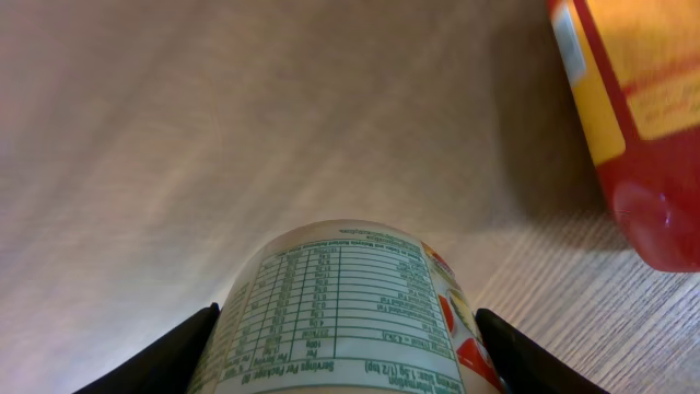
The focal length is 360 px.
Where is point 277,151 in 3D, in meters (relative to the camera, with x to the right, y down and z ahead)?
(-0.040, -0.026, 0.206)

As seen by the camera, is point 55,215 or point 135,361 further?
point 55,215

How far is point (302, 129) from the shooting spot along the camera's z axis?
0.204 m

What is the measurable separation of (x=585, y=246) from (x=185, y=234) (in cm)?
22.0

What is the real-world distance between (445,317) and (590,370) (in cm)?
15.3

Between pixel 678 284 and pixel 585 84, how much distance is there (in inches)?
4.24

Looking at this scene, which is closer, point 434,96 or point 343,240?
point 343,240

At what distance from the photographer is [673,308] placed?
0.550 ft

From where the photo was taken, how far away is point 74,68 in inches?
9.17

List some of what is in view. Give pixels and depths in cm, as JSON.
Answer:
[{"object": "can", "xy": [345, 287], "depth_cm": 7.1}, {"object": "red bottle", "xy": [633, 120], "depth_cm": 13.3}]

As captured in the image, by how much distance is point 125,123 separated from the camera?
8.84 inches

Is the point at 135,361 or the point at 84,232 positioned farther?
the point at 84,232

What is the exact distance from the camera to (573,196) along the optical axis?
0.584 feet

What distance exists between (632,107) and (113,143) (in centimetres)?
27.4

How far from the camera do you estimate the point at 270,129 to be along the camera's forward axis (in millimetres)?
208

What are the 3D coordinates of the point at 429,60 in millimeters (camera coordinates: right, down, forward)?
(45, -74, 194)

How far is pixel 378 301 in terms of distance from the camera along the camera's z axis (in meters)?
0.069

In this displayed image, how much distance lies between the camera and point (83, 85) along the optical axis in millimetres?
231
